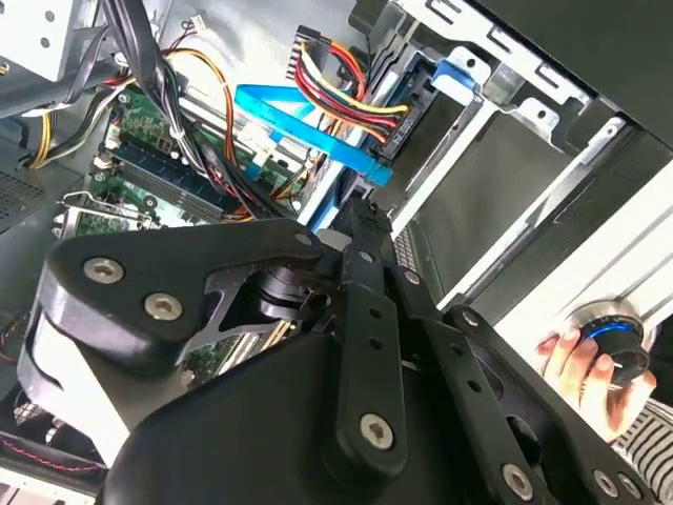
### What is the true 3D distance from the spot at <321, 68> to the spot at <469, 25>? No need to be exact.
Around 7 cm

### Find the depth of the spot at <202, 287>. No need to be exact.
Around 8 cm

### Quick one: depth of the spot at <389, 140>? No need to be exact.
Around 17 cm

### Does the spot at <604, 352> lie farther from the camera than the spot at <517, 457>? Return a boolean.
True

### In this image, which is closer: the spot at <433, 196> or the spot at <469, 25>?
The spot at <469, 25>

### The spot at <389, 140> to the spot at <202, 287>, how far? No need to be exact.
Around 11 cm

